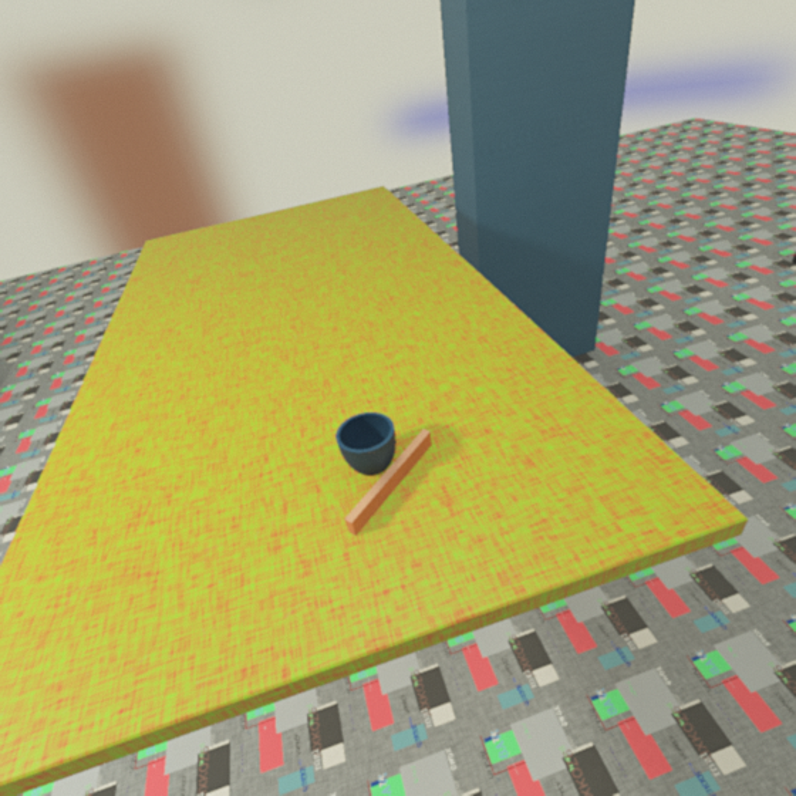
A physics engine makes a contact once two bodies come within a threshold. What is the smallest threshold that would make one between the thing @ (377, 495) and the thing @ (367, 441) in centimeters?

0.7

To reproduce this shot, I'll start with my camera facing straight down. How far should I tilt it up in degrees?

53

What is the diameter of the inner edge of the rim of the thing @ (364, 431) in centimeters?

6.5

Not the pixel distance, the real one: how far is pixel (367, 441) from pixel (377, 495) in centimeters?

10.2

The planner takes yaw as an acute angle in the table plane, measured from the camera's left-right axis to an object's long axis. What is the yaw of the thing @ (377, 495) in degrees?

55

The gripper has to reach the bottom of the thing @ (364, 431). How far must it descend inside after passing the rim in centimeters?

5.3

